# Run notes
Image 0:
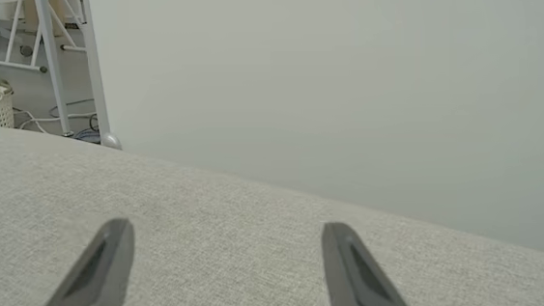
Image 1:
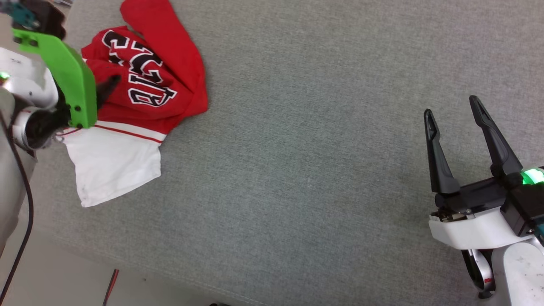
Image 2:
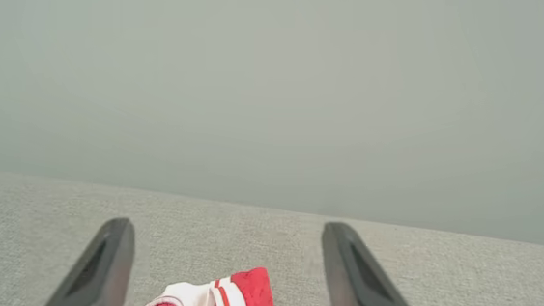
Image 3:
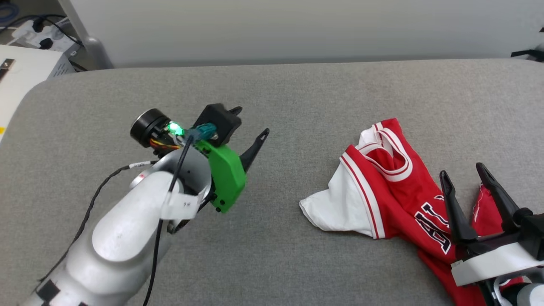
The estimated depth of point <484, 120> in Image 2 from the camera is 25 in.
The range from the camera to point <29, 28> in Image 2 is 26 in.
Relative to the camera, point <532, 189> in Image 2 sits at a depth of 26 in.
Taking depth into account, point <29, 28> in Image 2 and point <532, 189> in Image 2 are 28 in apart.
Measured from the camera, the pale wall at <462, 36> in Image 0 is 19 in away.
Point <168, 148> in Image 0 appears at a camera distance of 29 in.
